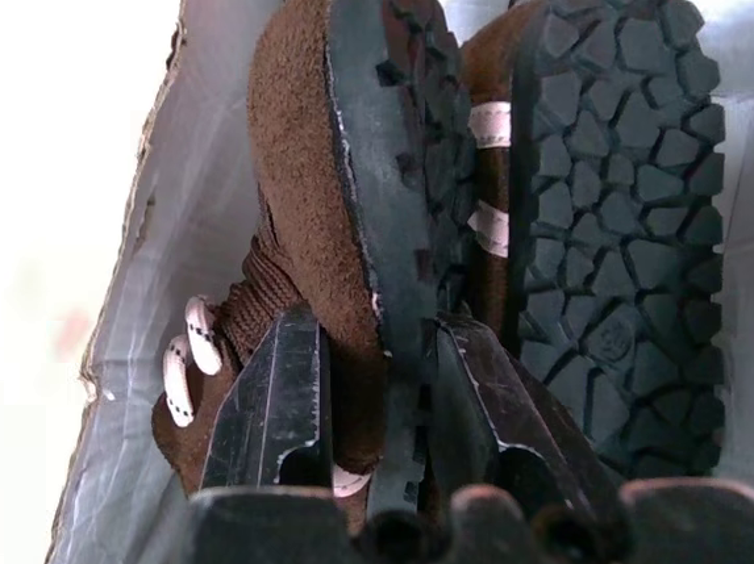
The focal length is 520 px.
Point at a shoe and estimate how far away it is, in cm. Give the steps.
Pixel: (605, 182)
Edge pixels: (479, 235), (720, 226)
Apparent size = √((720 - 479)² + (235 - 226)²) = 241 px
Actual size ≈ 5.3 cm
Depth = focal length × actual size / apparent size = 520 × 5.3 / 241 = 11.4 cm
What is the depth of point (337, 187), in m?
0.082
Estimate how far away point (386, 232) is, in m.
0.082
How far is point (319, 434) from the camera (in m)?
0.064
